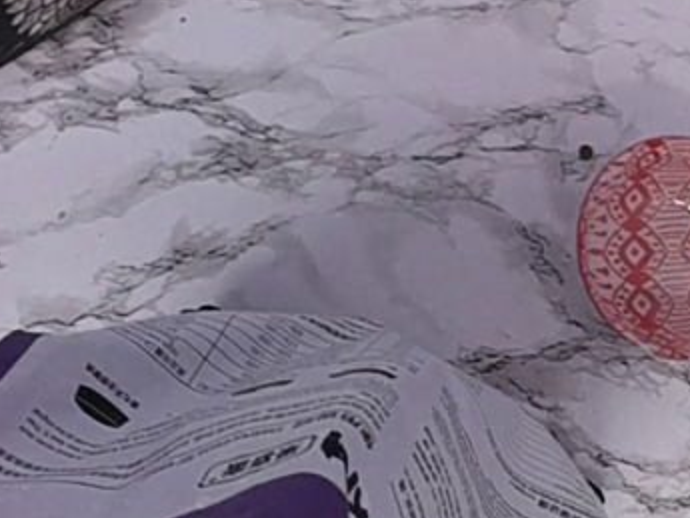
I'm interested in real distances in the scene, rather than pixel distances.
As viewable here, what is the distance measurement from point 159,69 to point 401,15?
0.16 metres

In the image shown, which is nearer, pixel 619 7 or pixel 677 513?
pixel 677 513

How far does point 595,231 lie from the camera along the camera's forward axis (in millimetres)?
353

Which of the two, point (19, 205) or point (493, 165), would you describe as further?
point (19, 205)

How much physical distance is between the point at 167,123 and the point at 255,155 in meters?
0.07

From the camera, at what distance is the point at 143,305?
41.0 centimetres

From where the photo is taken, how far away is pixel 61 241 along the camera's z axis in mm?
424

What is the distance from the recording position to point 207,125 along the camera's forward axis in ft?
1.39

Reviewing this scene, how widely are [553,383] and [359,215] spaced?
0.15 metres

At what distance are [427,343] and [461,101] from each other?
0.15 m

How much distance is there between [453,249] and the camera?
1.292 ft

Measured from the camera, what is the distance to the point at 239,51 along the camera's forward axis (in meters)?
0.43

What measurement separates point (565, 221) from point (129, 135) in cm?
27.8

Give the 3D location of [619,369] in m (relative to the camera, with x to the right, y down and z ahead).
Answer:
(0.157, 0.063, 0.372)

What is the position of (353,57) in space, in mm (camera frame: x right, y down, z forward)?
(5, -126, 420)

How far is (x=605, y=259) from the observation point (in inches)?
14.42

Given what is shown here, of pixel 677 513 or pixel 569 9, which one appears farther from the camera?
pixel 569 9

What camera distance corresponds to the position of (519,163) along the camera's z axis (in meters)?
0.40

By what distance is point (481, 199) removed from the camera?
0.40 metres

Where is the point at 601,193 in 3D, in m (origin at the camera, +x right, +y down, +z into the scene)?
(0.134, -0.034, 0.344)

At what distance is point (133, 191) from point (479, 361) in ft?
0.78
